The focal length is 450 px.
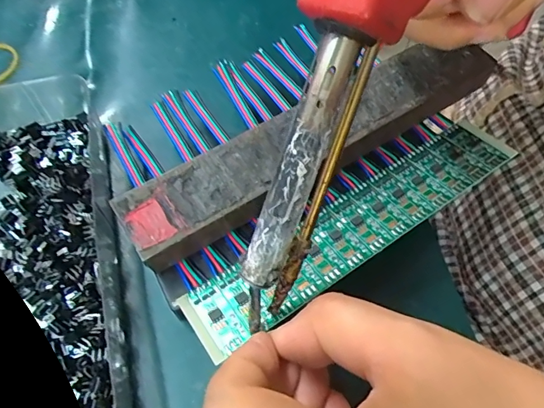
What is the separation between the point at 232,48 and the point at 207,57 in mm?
18

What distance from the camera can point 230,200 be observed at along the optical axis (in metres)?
0.182

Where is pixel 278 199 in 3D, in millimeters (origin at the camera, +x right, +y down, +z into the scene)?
(2, -2, 144)

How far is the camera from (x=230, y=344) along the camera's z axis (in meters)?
0.169

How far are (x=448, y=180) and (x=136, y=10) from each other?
21.6 centimetres

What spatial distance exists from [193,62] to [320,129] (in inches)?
6.16

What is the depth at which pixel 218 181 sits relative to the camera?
0.187m

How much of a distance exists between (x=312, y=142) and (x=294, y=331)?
62 mm

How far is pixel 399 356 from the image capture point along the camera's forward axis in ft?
0.400

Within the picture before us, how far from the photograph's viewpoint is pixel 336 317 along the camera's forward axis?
141mm

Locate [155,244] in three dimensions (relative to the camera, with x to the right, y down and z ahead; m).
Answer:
(-0.045, 0.016, 0.173)

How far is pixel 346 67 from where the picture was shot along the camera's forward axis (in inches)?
5.30

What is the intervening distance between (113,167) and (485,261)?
0.682 ft

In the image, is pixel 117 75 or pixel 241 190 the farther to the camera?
pixel 117 75

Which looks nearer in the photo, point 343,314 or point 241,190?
point 343,314

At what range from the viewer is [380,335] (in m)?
0.130

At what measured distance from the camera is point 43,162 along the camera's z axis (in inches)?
8.83

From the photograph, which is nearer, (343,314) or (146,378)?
(343,314)

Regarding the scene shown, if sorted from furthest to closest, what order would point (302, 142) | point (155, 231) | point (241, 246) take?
point (241, 246) > point (155, 231) > point (302, 142)

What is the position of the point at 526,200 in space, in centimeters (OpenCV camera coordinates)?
(13.4, -0.2, 23.5)

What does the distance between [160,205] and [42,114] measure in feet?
0.341

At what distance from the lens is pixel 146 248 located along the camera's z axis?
172mm

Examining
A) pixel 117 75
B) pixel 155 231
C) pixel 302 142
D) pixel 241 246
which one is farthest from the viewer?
pixel 117 75
